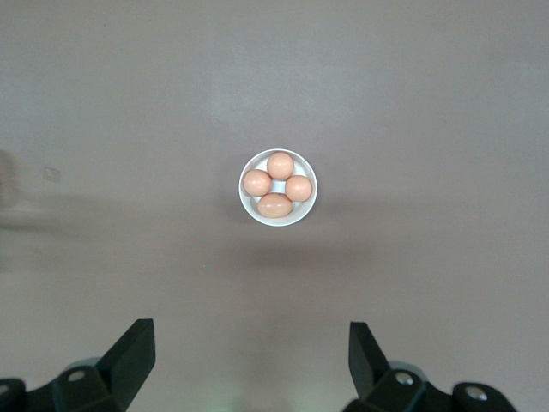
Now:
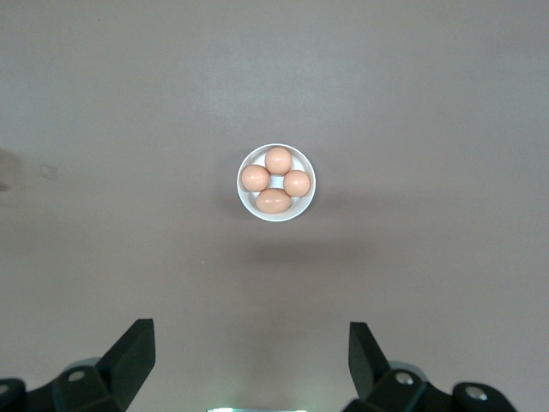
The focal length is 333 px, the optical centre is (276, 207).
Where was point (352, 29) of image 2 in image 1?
[354, 36]
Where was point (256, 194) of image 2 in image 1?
[258, 198]
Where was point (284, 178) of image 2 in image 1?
[286, 182]
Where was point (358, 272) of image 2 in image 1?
[358, 277]
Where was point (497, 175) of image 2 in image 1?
[497, 182]
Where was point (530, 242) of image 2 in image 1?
[530, 249]
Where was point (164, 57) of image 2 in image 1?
[168, 61]
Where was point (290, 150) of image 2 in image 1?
[292, 155]
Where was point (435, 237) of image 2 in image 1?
[435, 243]
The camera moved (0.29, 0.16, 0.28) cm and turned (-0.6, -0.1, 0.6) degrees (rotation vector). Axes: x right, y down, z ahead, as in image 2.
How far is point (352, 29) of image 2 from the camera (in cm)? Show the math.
Match in image 1: (354, 36)
Lens distortion: small
Corrected for the turn = (354, 36) rotated by (0.6, 0.1, -0.6) degrees = (353, 31)
Disparity in y = 31 - 29 = 2 px, too small to triangulate
Depth ≈ 49.7 cm
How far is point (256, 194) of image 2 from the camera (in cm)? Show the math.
Match in image 1: (258, 198)
Lens distortion: small
Corrected for the turn = (258, 198) rotated by (0.6, 0.1, -0.6) degrees = (258, 195)
Disparity in x = 258 - 256 = 2 px, too small to triangulate
Depth ≈ 53.2 cm
